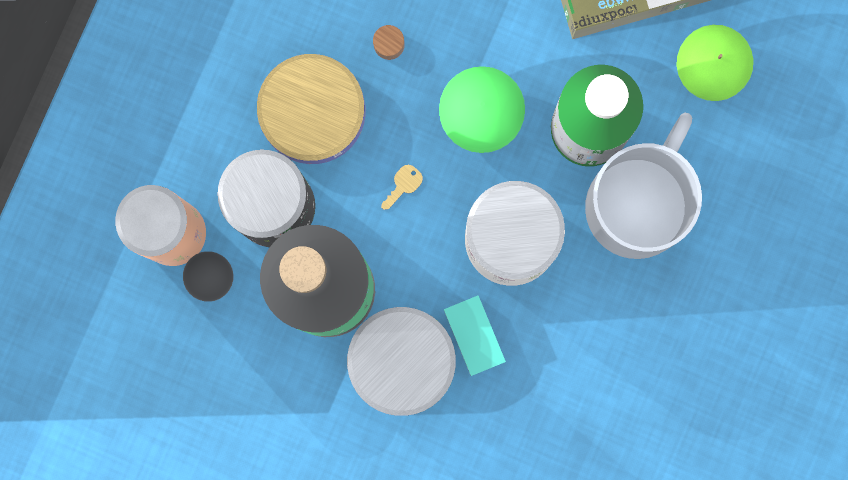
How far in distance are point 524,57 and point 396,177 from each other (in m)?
0.141

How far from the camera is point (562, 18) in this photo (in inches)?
67.29

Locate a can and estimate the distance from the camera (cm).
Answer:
(514, 232), 158.7 cm

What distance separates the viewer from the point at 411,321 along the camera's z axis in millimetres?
1659

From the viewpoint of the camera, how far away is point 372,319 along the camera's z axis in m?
1.660

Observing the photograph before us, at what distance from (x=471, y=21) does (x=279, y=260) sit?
33.0cm

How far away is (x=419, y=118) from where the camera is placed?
1.705 m

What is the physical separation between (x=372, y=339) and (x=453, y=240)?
0.354ft

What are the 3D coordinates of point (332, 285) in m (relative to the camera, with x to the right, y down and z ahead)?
(-0.063, 0.031, 1.463)

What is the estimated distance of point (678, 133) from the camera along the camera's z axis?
1619mm

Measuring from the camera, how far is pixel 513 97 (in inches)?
64.88

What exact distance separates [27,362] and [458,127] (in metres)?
0.393

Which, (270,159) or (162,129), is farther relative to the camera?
(162,129)

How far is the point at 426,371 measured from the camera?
5.432 ft

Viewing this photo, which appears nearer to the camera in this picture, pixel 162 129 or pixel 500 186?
pixel 500 186

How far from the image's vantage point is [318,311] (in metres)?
1.480

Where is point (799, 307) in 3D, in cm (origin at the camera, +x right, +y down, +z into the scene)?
(29.9, 5.4, 169.1)
